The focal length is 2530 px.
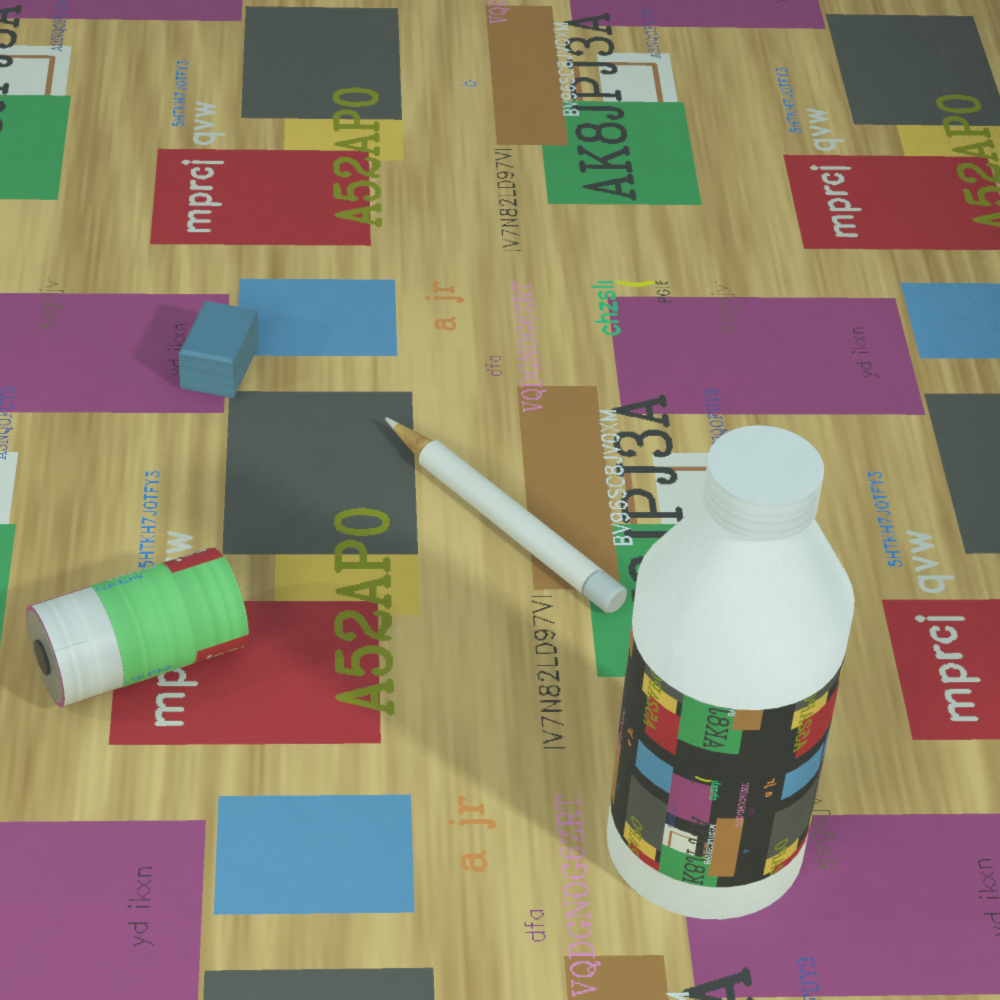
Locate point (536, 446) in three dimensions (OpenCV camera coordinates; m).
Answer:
(0.013, -0.019, 0.879)

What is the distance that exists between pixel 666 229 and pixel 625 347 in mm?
74

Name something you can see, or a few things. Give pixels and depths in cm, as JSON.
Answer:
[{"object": "pen", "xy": [514, 520], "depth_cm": 83.9}, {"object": "bottle", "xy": [730, 685], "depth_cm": 66.6}]

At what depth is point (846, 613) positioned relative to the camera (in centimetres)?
67.5

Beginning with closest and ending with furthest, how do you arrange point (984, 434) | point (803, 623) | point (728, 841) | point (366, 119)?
point (803, 623), point (728, 841), point (984, 434), point (366, 119)

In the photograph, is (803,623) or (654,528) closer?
(803,623)

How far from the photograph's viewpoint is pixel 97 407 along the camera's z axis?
2.898 feet

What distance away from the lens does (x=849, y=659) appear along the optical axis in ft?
2.665

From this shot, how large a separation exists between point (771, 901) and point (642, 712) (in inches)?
3.29

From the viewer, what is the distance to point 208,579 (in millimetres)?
780

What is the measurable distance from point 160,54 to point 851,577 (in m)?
0.389

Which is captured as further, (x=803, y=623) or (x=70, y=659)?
(x=70, y=659)

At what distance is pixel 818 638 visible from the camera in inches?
26.20

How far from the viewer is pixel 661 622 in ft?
2.197

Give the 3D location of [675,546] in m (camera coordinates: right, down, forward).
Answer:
(0.047, 0.012, 0.671)

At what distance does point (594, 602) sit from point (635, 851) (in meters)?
0.113

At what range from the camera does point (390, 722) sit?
2.571ft

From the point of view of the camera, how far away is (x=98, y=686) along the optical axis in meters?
0.770
